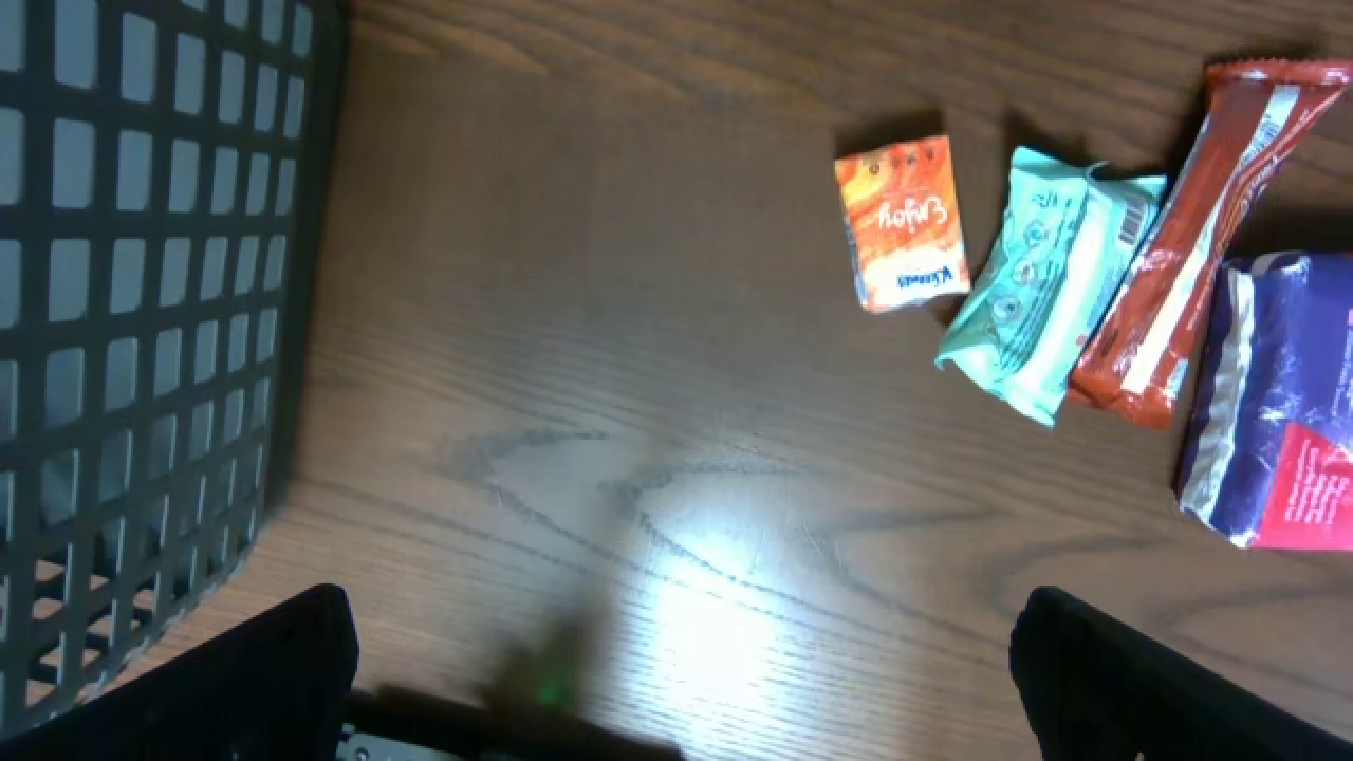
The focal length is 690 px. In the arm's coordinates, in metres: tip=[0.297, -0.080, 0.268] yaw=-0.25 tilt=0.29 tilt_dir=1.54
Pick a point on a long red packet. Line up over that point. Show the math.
Long red packet: at (1271, 98)
Where the gripper would land: (712, 354)
Gap right in the image ≈ 0.243 m
Gap up in the image ≈ 0.125 m
Image right, in the arm's axes = (cos(yaw), sin(yaw)) = (cos(-0.25), sin(-0.25)) = (0.969, -0.247)
Image up, in the arm's axes = (-sin(yaw), cos(yaw)) = (0.247, 0.969)
Move = gap right × image right + gap up × image up = 0.243 × (0.969, -0.247) + 0.125 × (0.247, 0.969) = (0.266, 0.061) m
New position = tip + move = (0.297, -0.080) + (0.266, 0.061) = (0.563, -0.019) m
Length of the move = √(0.266² + 0.061²) = 0.273 m
Lined up before the move (within 0.02 m)? 0.273 ≥ 0.02, so no
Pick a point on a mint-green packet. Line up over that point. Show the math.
Mint-green packet: at (1079, 218)
Where the gripper would land: (712, 354)
Gap right in the image ≈ 0.161 m
Gap up in the image ≈ 0.071 m
Image right, in the arm's axes = (cos(yaw), sin(yaw)) = (cos(-0.25), sin(-0.25)) = (0.969, -0.247)
Image up, in the arm's axes = (-sin(yaw), cos(yaw)) = (0.247, 0.969)
Move = gap right × image right + gap up × image up = 0.161 × (0.969, -0.247) + 0.071 × (0.247, 0.969) = (0.174, 0.029) m
New position = tip + move = (0.297, -0.080) + (0.174, 0.029) = (0.471, -0.051) m
Length of the move = √(0.174² + 0.029²) = 0.176 m
Lined up before the move (within 0.02 m)? 0.176 ≥ 0.02, so no
